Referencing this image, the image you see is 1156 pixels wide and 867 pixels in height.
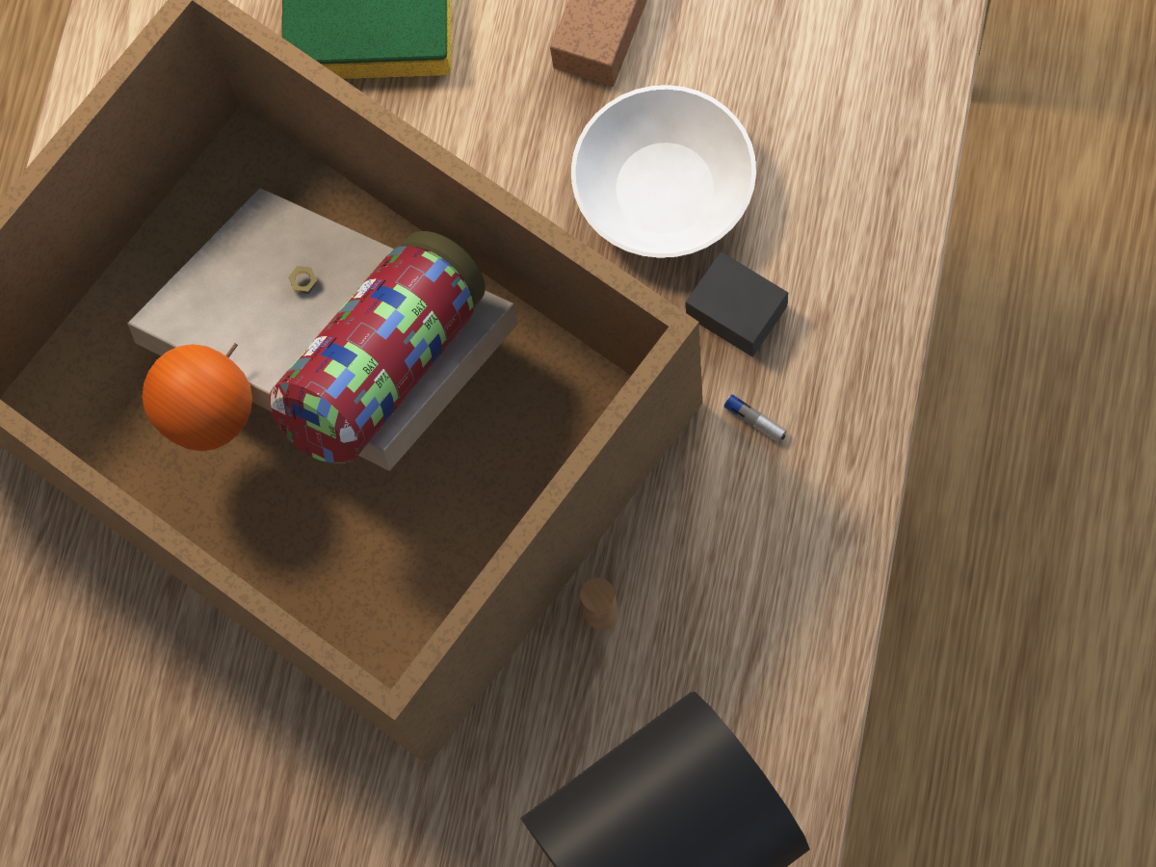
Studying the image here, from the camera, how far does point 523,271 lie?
1677 mm

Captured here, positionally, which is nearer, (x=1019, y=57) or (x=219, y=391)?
(x=219, y=391)

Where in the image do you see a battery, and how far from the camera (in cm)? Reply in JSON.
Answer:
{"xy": [755, 418], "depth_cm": 170.7}

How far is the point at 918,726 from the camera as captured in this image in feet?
7.632

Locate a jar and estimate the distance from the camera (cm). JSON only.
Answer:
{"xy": [377, 348], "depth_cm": 157.2}

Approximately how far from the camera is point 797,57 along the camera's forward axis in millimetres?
1788

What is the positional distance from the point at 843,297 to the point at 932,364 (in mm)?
700

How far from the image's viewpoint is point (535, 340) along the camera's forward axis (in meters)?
1.739

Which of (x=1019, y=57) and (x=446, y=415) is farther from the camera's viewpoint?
(x=1019, y=57)

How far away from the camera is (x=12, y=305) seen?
168.2cm

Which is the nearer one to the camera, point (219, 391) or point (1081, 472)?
point (219, 391)

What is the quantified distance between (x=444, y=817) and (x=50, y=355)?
416mm

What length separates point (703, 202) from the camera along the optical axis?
175.8 centimetres

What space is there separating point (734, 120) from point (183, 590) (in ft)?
1.583

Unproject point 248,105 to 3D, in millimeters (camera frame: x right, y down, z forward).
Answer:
(-228, -226, 1786)

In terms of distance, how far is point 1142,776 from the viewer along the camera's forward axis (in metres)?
2.302

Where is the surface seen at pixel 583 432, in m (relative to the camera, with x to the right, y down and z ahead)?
(0.004, -0.001, 1.719)

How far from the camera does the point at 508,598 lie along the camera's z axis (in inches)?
61.76

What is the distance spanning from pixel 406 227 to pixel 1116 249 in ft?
3.016
